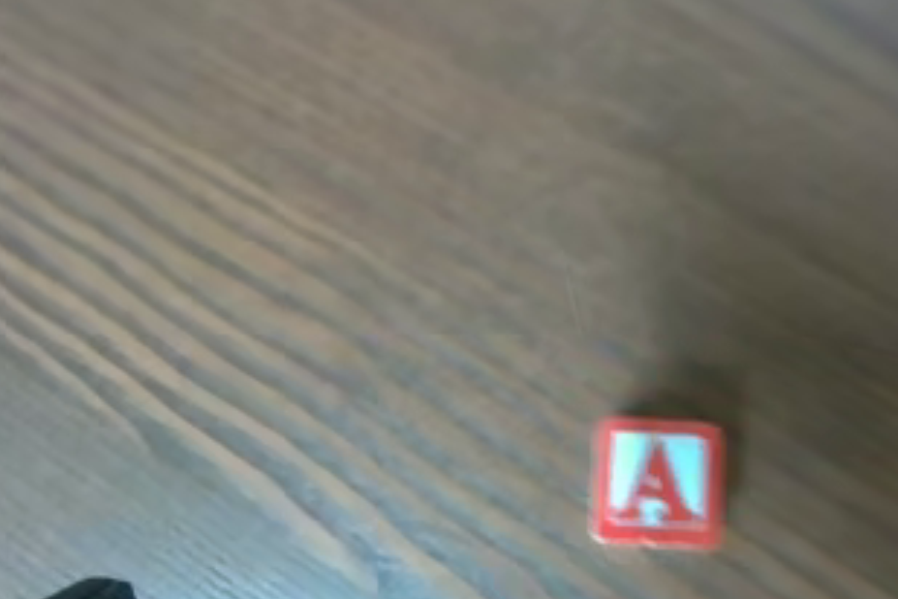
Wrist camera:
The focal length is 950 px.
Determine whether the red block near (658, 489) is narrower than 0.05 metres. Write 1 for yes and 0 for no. 1
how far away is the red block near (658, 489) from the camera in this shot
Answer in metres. 0.228
